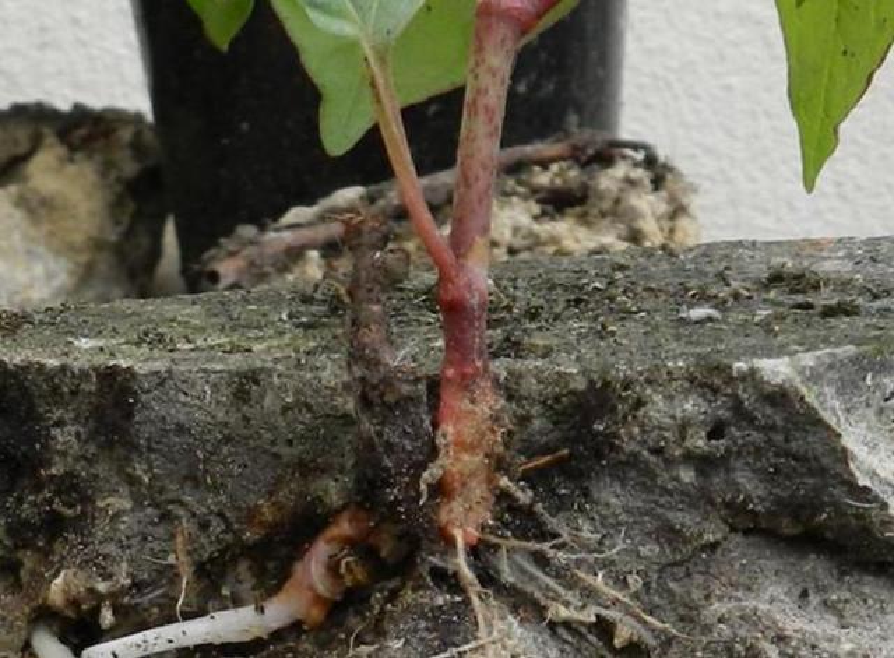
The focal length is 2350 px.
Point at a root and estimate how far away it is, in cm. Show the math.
Location: (626, 602)
Opposite edges: (574, 570), (690, 639)
Apparent span = √((690 - 574)² + (639 - 570)²) = 135 px
Real span ≈ 2.7 cm
Depth = focal length · real span / apparent span = 2350 · 2.7 / 135 = 47.0 cm
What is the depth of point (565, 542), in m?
0.475
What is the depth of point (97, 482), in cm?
49.7
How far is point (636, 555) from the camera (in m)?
0.483
